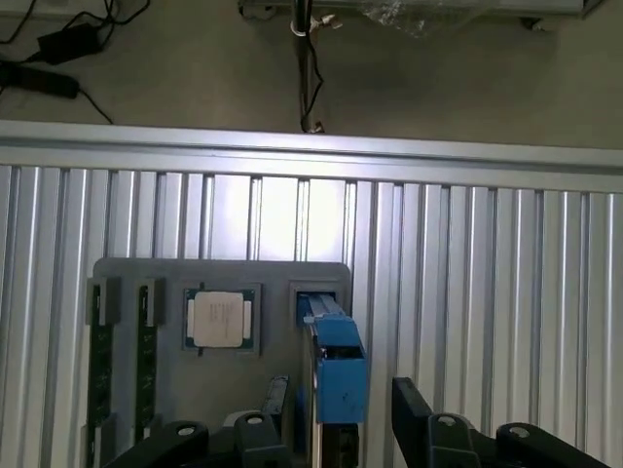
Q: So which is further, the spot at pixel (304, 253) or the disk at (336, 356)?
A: I think the spot at pixel (304, 253).
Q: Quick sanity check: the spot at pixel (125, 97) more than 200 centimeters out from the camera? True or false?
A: False.
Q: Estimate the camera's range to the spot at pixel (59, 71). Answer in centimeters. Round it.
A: Roughly 115 centimeters.
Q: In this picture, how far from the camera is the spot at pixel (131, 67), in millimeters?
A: It's about 1155 millimeters away.
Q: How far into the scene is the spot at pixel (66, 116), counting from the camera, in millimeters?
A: It's roughly 1145 millimeters from the lens.
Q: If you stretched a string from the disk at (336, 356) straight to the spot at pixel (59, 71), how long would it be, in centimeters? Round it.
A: That's roughly 137 centimeters.
